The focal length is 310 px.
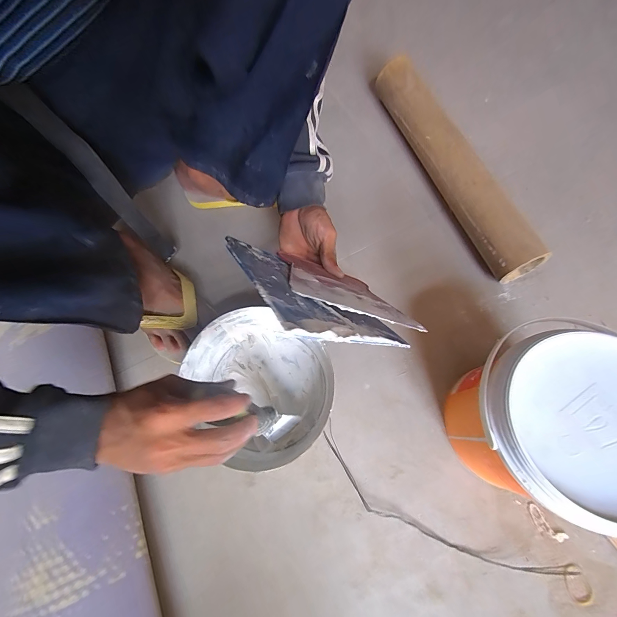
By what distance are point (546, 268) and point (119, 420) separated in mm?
590

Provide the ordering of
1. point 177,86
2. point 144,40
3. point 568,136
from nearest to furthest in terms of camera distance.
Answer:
point 144,40
point 177,86
point 568,136

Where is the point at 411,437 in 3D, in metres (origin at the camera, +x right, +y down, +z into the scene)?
(0.135, 0.168, 0.401)

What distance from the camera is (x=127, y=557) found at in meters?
0.33

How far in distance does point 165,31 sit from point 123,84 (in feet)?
0.22

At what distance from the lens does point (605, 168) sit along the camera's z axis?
1.717ft

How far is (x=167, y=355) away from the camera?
0.44 m

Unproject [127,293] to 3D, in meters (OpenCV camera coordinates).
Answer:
(-0.209, -0.017, 0.355)

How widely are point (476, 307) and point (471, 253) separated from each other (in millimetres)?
94

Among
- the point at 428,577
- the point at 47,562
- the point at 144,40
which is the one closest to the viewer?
the point at 144,40

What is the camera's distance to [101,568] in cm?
31.3

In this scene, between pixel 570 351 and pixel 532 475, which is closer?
pixel 532 475

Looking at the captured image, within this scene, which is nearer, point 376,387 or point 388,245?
point 376,387

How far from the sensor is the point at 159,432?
0.745ft

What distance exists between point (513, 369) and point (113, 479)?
436 mm

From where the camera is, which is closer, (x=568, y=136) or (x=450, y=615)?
(x=450, y=615)

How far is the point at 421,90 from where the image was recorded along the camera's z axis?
51.6 cm

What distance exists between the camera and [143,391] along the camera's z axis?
0.25 metres

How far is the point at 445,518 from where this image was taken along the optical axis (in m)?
0.37

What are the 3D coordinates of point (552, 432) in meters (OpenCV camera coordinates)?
(0.197, 0.100, 0.249)

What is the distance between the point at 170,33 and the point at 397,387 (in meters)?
0.43

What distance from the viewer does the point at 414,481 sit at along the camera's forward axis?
1.262 ft

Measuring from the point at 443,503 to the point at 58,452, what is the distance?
0.40 m
